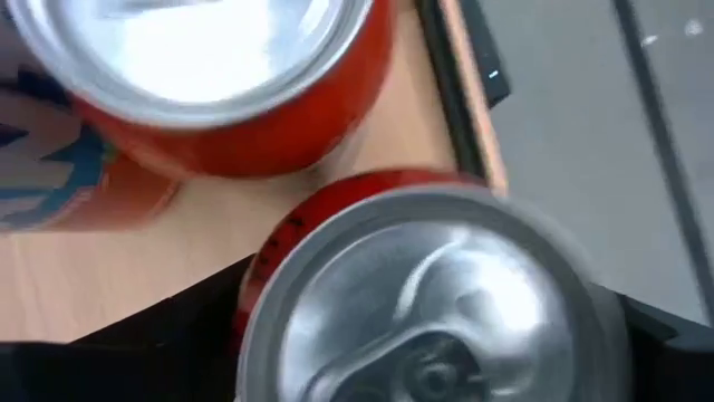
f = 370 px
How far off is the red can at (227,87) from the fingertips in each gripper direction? left by 3.1 cm, up by 5.2 cm, back by 3.4 cm
